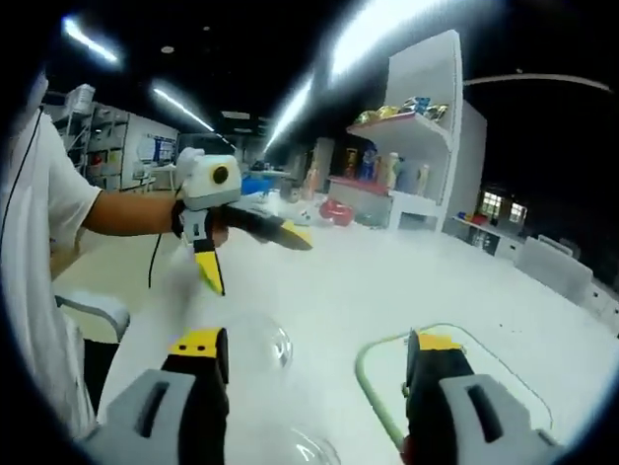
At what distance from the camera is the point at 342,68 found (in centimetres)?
266.9

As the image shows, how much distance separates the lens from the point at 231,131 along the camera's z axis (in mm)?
6021

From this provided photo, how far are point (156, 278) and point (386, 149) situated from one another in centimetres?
144.4

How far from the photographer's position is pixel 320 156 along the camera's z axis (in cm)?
716.9

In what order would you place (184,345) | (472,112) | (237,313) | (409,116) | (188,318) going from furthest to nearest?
(472,112) → (409,116) → (237,313) → (188,318) → (184,345)

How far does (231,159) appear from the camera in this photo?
243mm

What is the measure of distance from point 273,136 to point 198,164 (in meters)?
6.989

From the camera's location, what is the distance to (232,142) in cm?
612.2

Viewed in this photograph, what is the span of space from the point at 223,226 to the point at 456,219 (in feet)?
8.701

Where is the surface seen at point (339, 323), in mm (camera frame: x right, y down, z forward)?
(40, 125, 265)

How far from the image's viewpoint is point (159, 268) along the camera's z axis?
30.8 centimetres

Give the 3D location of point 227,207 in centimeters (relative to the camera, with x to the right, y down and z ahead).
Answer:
(-11.2, -3.3, 26.7)

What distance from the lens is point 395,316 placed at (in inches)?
11.29

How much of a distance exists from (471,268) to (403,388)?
0.567 m

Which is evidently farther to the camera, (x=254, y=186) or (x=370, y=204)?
(x=254, y=186)

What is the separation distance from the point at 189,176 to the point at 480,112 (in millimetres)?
4129

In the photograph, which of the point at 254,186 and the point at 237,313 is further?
the point at 254,186

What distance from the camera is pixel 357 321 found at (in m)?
0.272

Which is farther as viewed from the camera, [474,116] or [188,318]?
[474,116]

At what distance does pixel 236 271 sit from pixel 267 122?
6974mm

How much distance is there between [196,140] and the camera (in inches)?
227.31

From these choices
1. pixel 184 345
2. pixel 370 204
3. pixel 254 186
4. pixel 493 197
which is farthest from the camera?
pixel 493 197

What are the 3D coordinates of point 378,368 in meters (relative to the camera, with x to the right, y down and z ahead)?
(0.074, 0.150, 0.183)
